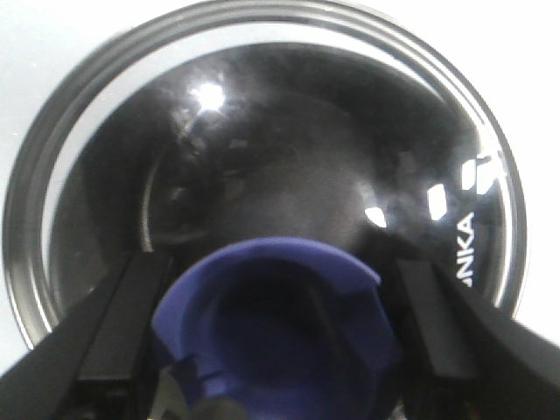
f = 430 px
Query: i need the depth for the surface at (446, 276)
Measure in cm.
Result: ~9.8 cm
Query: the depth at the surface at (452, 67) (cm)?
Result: ~21.8 cm
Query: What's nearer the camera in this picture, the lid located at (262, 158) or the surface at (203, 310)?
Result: The surface at (203, 310)
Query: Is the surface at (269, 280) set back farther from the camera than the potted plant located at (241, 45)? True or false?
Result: I can't find the potted plant in this picture.
